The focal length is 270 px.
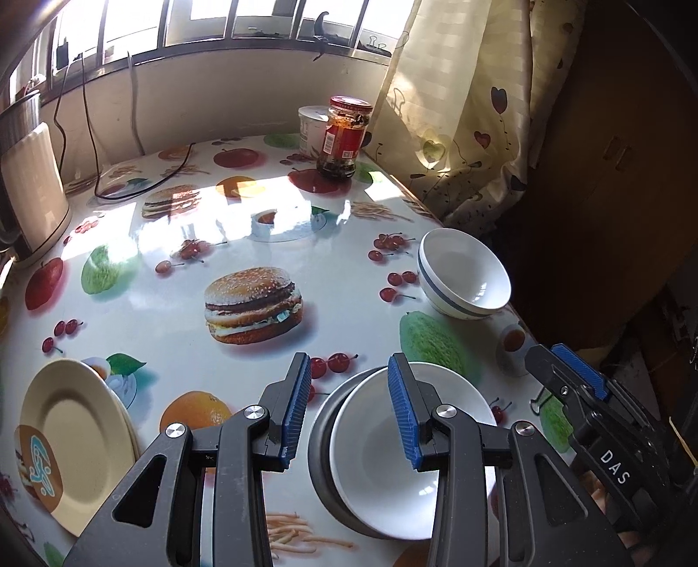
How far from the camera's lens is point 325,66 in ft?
1.424

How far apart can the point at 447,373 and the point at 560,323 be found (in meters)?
0.947

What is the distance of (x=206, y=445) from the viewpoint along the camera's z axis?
0.208 ft

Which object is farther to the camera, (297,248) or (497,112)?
(497,112)

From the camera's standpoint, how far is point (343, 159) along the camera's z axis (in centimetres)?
38.2

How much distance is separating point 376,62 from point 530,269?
844 millimetres

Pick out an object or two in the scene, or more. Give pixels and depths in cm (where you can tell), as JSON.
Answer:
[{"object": "white bowl", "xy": [384, 462]}, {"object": "fruit-print table", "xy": [175, 332], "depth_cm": 20.1}]

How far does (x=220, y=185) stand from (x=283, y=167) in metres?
0.116

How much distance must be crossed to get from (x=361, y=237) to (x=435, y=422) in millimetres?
284

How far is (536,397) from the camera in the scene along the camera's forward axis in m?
0.243

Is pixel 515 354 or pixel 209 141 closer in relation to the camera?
pixel 515 354

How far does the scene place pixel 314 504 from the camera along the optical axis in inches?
5.85

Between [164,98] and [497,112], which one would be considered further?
[497,112]

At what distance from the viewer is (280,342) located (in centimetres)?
22.4

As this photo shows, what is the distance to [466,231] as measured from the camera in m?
0.574

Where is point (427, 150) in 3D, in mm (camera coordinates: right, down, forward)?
(170, -302, 493)

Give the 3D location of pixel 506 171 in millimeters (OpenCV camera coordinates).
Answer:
(376, -287, 504)

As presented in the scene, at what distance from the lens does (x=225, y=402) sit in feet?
0.592
